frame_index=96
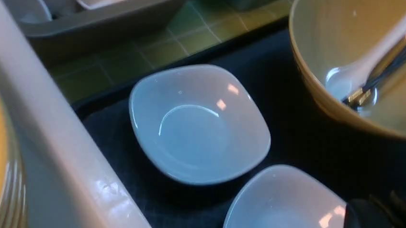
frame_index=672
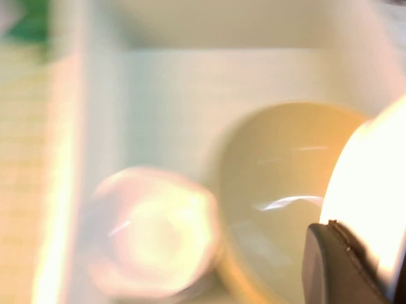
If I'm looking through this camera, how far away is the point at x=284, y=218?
37.4cm.

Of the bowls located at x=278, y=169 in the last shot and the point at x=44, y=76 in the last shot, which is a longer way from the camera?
The point at x=44, y=76 in the last shot.

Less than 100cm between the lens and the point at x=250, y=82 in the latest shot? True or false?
True.

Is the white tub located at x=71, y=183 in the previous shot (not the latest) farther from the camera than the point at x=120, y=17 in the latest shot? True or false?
False.

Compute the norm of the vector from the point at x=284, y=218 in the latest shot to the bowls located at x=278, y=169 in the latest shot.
4.9cm.

